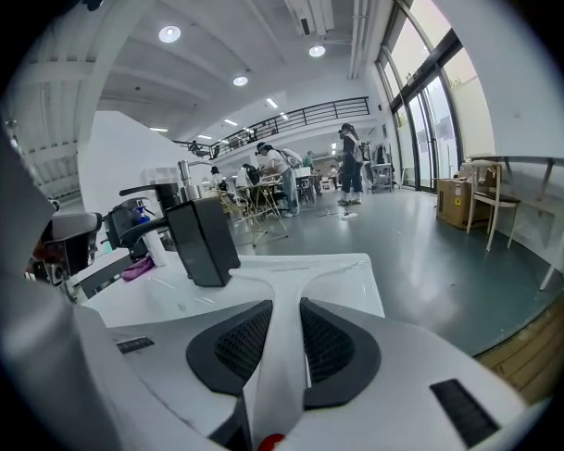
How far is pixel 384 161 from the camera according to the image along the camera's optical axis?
3.437m

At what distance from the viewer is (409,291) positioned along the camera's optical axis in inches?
20.91

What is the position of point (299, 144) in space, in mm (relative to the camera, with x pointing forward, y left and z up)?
(5177, -690, 3272)

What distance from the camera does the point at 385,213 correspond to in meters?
1.718

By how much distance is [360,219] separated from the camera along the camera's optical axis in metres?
1.705

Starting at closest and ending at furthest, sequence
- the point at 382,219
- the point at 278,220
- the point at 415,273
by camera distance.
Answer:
1. the point at 415,273
2. the point at 382,219
3. the point at 278,220

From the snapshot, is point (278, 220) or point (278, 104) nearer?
point (278, 220)

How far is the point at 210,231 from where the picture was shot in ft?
0.589

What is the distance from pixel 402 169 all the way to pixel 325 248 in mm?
4304

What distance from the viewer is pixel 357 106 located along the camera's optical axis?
378.9 centimetres

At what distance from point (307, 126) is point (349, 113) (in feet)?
5.545

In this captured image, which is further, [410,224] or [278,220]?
[278,220]

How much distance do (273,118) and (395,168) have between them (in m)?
4.859

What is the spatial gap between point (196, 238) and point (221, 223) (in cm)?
4.6

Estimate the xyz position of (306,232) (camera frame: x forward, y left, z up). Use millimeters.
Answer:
(1707, -299, -92)

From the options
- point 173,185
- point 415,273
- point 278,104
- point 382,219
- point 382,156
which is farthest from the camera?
point 278,104

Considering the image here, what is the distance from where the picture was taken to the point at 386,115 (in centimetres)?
289.4

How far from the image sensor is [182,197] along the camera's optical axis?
174mm

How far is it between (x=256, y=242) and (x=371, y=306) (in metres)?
1.733

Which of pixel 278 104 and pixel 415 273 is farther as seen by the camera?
pixel 278 104

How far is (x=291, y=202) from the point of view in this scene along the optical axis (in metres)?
2.527

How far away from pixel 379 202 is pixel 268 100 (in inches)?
233.92

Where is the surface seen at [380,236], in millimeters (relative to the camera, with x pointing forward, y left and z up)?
(1173, -950, -106)
